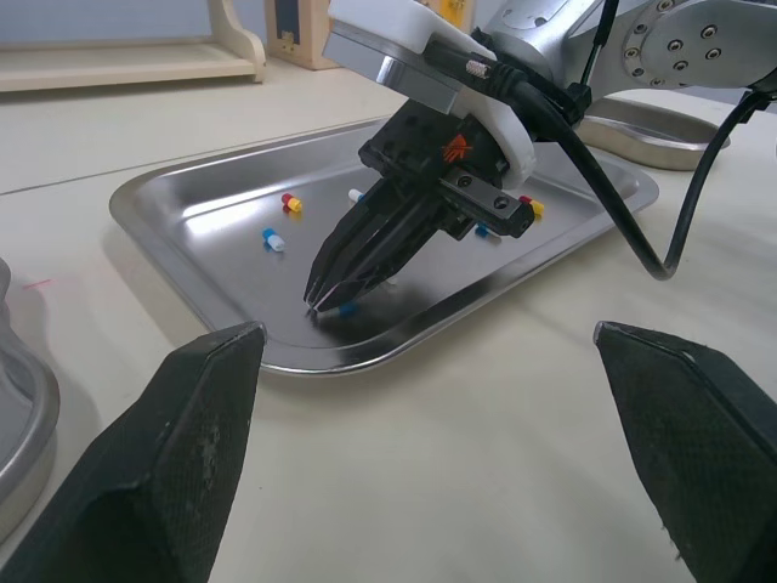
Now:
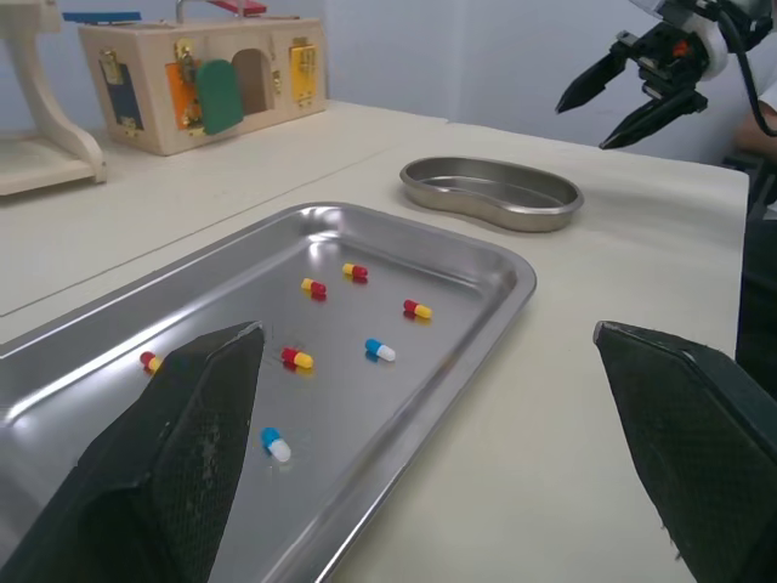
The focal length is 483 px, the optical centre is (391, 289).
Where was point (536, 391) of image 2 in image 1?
[637, 282]
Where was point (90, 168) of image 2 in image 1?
[253, 66]
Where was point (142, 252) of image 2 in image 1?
[288, 132]
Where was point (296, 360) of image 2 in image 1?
hidden
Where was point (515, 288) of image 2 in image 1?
[631, 197]
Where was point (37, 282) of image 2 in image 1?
[204, 140]
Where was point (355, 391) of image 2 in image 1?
[461, 252]
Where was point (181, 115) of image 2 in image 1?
hidden
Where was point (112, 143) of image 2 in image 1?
[270, 57]
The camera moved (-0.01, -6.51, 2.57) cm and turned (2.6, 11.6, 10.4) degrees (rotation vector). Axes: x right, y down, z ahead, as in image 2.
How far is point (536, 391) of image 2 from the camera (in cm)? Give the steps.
Match in image 1: (637, 282)
Lens distortion: small
Without the rotation = (637, 282) rotated by (-2.6, -11.6, -10.4) degrees = (521, 271)
Parallax in y = 271 − 391 = -120 px
Pixels from centre = 271 − 289 = -18 px
Depth = (focal length × move down − pixels from centre × move ahead) / parallax = (483 × (-6.51) − (-18) × 2.57) / (-120) = (-3144.33 − (-46.26)) / (-120) = -3098.07 / (-120) = 25.8 cm
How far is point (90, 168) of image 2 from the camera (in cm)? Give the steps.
Match in image 1: (253, 66)
Lens distortion: small
Without the rotation = (253, 66) rotated by (-2.6, -11.6, -10.4) degrees = (103, 113)
Parallax in y = 113 − 168 = -55 px
Pixels from centre = 113 − 289 = -176 px
Depth = (focal length × move down − pixels from centre × move ahead) / parallax = (483 × (-6.51) − (-176) × 2.57) / (-55) = (-3144.33 − (-452.32)) / (-55) = -2692.01 / (-55) = 48.9 cm
